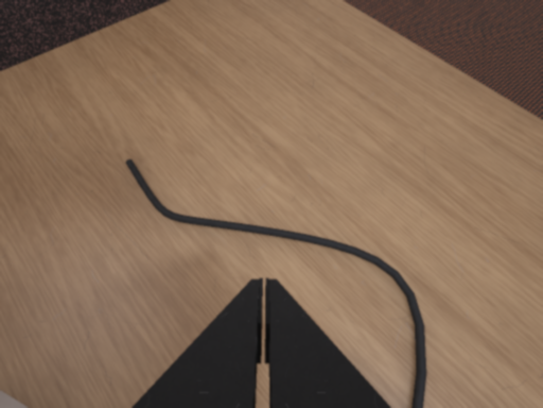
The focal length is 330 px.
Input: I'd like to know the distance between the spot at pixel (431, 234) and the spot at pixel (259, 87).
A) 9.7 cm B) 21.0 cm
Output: B
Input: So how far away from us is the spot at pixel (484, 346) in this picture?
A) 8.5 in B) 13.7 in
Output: A
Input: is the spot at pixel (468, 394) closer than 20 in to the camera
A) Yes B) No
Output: A
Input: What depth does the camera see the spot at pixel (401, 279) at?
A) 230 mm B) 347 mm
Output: A
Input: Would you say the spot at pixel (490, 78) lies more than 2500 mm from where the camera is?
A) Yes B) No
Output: B
